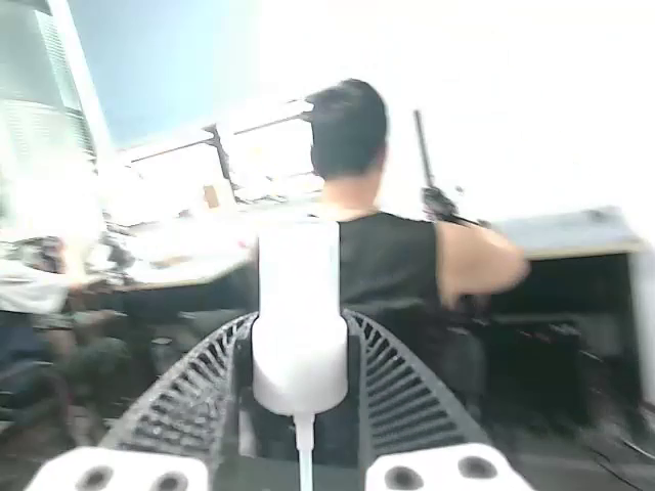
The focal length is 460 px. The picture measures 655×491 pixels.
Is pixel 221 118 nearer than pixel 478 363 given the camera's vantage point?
No

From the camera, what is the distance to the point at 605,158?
5.890ft

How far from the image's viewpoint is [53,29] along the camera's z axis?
3.191 m

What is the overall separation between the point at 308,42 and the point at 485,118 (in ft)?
3.295

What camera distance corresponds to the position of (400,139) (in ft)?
7.377

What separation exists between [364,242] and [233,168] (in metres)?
2.159

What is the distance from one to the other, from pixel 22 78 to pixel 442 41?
2703 mm

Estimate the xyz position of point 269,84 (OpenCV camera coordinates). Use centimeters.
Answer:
(-28.8, -87.5, 259.6)

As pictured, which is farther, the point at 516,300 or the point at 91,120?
the point at 91,120

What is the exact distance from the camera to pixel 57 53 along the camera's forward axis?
320.5 centimetres

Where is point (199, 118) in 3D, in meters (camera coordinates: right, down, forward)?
(-0.763, -0.768, 2.905)

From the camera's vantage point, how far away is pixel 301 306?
122 mm

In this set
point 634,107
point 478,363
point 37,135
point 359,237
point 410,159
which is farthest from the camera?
point 37,135

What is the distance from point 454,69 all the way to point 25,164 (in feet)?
8.914

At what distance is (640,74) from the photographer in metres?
1.674

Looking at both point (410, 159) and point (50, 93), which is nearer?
point (410, 159)

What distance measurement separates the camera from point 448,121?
2.107 meters

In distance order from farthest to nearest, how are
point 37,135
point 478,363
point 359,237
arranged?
1. point 37,135
2. point 478,363
3. point 359,237

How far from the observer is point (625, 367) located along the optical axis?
1.816m

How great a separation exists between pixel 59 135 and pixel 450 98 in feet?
8.558

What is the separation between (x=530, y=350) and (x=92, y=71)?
3.266m

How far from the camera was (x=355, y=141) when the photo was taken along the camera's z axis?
869 millimetres

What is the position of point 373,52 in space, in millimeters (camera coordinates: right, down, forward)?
(248, -905, 2238)
